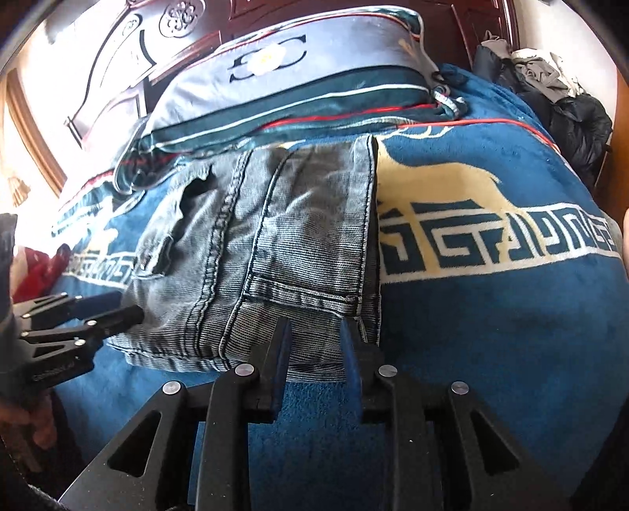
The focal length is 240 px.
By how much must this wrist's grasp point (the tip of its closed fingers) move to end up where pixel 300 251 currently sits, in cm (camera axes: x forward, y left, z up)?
(0.1, 0.7, 4.2)

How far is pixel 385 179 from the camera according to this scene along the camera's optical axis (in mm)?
215

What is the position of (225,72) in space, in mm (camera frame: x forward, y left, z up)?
(366, 179, 397)

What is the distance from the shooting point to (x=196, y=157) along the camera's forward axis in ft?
1.24

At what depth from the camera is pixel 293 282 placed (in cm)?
12.5

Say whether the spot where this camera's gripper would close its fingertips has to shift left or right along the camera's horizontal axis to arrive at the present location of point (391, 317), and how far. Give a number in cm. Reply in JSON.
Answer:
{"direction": "right", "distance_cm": 4.9}

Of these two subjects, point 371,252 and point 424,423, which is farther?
point 371,252

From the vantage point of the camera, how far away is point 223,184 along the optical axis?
0.560 ft

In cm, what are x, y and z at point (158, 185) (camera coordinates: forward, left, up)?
(38.9, 30.1, 15.0)

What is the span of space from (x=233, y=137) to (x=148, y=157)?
22.3cm

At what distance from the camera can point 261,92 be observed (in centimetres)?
34.7

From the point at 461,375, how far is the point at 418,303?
0.181 ft

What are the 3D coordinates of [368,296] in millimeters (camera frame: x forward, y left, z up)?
(123, -29, -18)

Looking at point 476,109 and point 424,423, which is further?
point 476,109

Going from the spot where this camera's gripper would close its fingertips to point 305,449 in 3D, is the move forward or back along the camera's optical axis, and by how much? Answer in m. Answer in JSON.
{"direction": "back", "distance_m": 0.027}

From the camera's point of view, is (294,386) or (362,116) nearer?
(294,386)

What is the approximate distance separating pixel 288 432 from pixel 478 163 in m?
0.28

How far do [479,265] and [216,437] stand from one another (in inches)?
6.93

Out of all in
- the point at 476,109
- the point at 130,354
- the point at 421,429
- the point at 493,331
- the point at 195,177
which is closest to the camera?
the point at 421,429

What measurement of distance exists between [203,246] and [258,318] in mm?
66

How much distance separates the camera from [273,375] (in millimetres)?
76

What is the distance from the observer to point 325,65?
0.972 feet

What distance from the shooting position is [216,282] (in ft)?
0.44

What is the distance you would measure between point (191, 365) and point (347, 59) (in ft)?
1.43

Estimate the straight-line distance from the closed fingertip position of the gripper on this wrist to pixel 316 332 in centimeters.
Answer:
1.2

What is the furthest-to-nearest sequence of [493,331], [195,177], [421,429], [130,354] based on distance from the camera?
[195,177], [130,354], [493,331], [421,429]

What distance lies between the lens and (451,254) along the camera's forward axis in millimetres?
154
